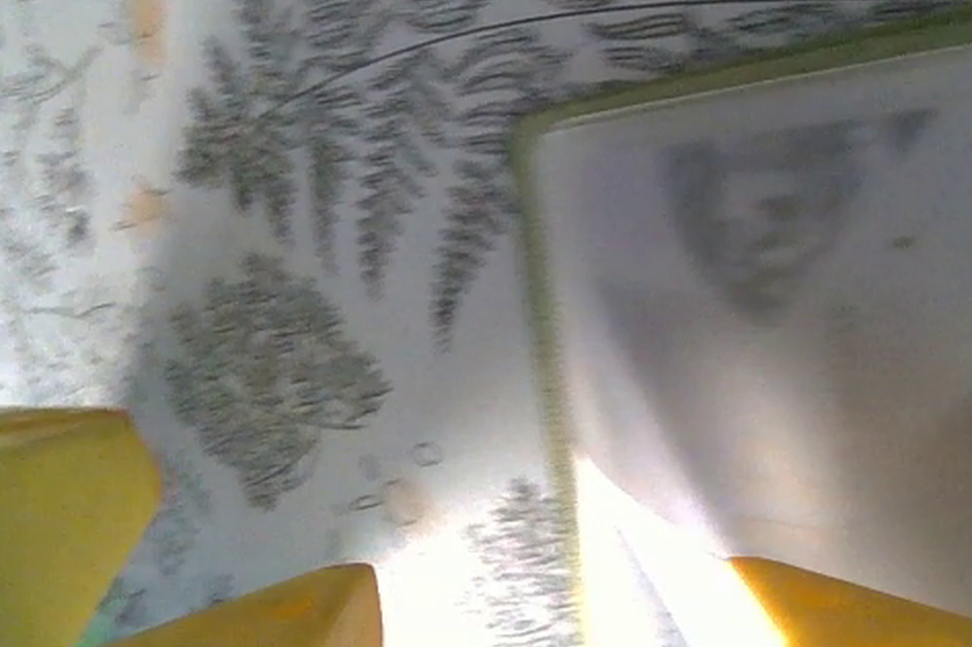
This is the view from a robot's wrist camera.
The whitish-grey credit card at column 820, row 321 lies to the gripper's right.
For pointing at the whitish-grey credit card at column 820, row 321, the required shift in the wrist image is up.
